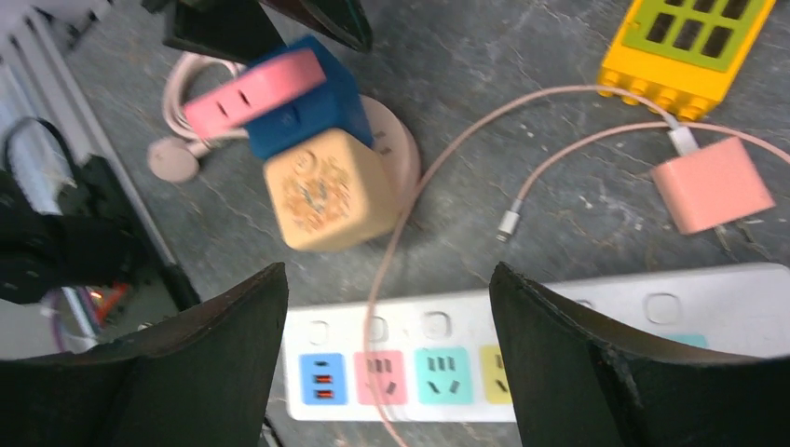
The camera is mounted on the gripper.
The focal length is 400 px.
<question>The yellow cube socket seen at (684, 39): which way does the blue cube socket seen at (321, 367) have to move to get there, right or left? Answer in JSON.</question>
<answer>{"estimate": "right"}</answer>
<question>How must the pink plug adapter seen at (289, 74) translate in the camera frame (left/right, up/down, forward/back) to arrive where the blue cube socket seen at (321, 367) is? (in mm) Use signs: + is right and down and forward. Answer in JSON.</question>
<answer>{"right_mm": 0, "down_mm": 167, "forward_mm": 85}</answer>
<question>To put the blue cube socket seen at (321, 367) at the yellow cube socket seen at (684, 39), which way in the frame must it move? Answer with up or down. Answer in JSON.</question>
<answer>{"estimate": "up"}</answer>
